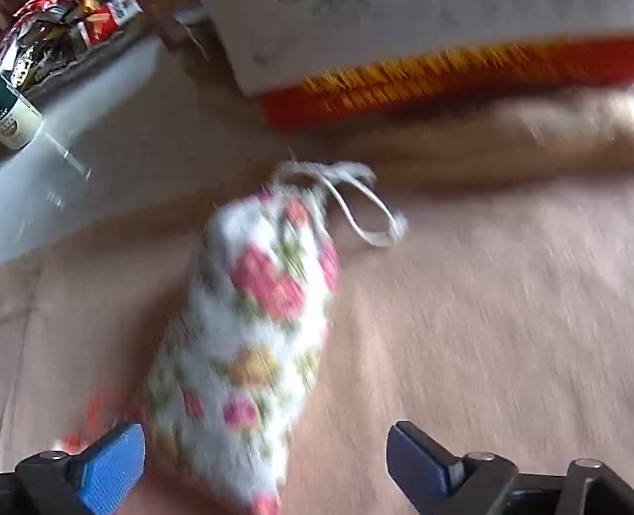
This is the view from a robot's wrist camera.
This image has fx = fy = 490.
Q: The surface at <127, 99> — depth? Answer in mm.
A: 449 mm
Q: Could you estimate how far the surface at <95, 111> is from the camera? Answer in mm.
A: 462 mm
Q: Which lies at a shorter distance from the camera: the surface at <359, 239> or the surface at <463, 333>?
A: the surface at <463, 333>
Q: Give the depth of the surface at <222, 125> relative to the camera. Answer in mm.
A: 372 mm
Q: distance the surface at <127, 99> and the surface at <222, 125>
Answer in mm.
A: 148 mm
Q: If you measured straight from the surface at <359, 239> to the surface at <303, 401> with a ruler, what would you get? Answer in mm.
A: 96 mm
